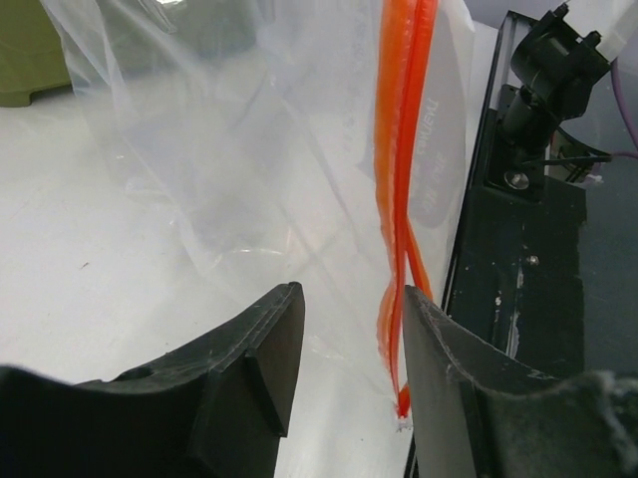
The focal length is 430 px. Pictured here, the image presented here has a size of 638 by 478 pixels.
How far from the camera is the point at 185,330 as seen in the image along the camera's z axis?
0.354 metres

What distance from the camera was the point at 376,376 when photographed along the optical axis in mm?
347

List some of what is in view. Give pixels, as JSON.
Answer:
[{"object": "bag", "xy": [235, 149]}, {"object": "zipper strip", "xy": [401, 199]}]

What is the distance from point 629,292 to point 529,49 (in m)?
0.266

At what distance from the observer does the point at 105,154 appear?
439 mm

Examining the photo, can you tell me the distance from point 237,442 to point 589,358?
1.284 feet

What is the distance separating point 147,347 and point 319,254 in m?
0.159

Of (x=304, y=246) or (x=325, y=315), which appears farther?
(x=304, y=246)

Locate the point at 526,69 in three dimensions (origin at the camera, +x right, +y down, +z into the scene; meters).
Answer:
(0.208, -0.171, 0.414)

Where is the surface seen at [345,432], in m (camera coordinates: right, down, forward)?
(0.020, 0.146, 0.323)

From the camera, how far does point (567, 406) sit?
0.109 ft

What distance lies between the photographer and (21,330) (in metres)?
0.343

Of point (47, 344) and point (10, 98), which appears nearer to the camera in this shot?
point (47, 344)

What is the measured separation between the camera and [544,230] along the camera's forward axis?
1.446 feet

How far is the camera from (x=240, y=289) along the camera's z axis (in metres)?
0.377

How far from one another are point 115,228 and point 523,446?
0.408 m

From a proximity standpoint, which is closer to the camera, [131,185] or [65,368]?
[65,368]

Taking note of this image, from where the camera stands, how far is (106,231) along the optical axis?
1.295ft
